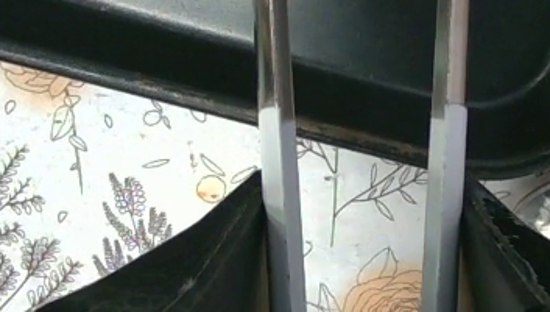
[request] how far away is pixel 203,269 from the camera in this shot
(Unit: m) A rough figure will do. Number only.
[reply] 0.09
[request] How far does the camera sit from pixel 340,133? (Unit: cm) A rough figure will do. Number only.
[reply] 18
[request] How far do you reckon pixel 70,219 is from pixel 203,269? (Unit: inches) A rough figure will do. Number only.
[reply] 6
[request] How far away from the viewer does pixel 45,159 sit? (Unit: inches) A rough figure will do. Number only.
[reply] 9
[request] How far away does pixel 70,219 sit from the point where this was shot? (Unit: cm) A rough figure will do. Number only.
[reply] 23
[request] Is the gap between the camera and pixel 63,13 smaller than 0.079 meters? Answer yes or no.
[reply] No
